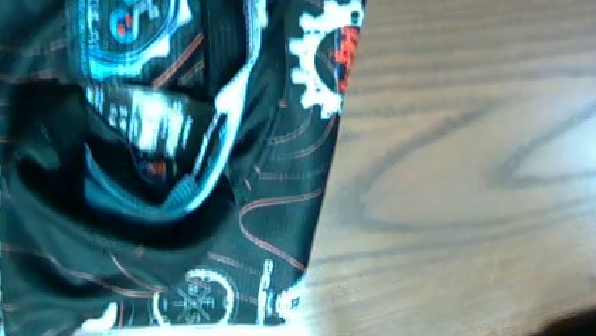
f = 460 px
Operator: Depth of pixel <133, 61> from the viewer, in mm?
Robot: Pixel <133, 61> sits about 153 millimetres away.
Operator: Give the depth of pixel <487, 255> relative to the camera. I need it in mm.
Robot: Approximately 302 millimetres.
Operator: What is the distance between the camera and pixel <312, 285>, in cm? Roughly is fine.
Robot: Looks like 26 centimetres.
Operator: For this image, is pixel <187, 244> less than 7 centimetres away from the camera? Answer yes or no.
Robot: No.
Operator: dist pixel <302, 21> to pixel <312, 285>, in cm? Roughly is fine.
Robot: Approximately 15 centimetres.
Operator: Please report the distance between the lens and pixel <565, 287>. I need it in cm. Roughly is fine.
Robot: Roughly 35 centimetres from the viewpoint.
